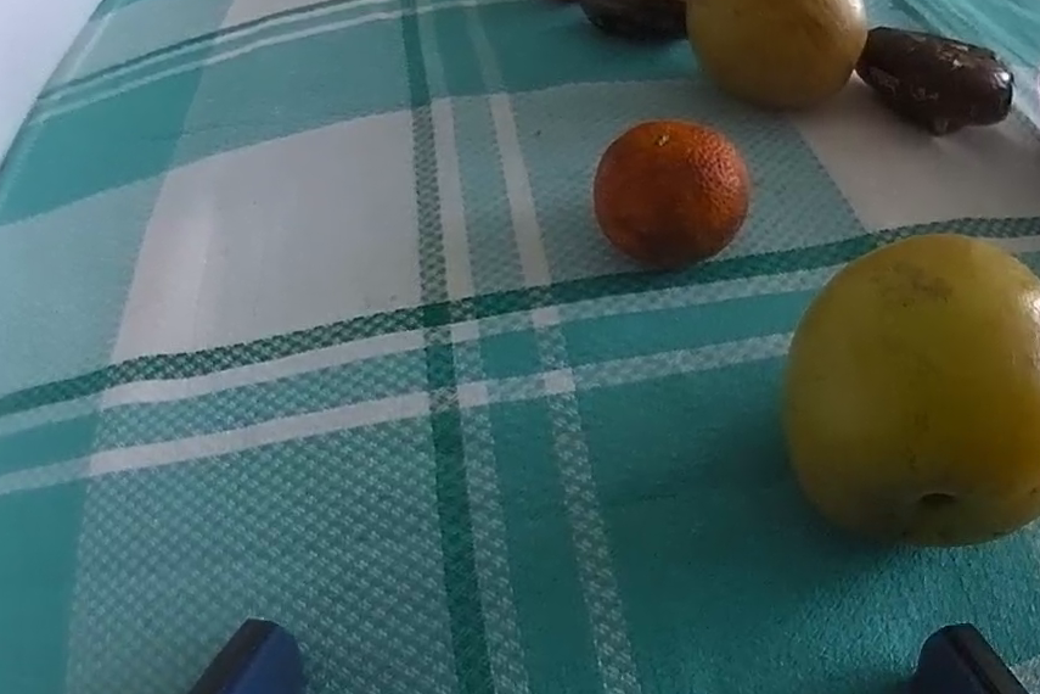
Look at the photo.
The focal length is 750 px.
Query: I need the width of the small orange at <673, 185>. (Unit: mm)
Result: Around 31 mm
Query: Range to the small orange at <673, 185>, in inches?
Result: Around 5.5 in
